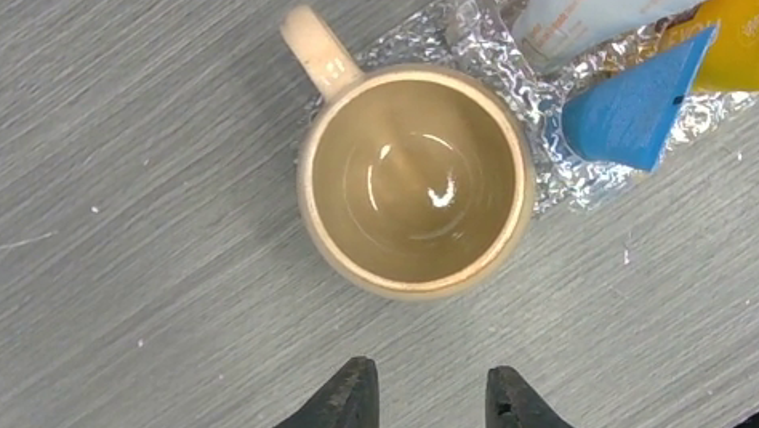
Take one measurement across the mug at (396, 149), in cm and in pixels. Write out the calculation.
Actual size ≈ 8.6 cm
Edges: (299, 159), (522, 137)
Apparent size = √((522 − 299)² + (159 − 137)²) = 224 px
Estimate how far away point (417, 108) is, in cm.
29.7
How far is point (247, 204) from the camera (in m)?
0.36
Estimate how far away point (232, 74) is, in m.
0.35
